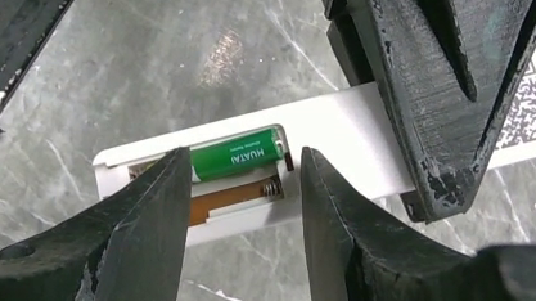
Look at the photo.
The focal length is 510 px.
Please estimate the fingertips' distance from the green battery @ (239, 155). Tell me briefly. Distance from the fingertips to the green battery @ (239, 155): 4 millimeters.
